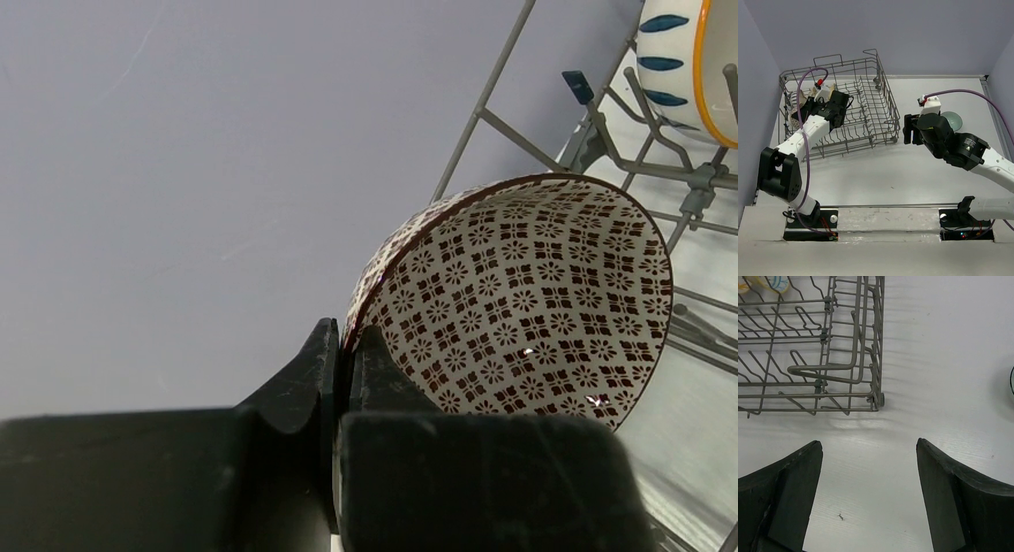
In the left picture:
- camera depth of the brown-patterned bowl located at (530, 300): 178 mm
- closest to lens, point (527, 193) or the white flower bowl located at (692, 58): point (527, 193)
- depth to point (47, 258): 302 mm
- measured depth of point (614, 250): 156 mm
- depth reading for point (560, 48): 359 mm
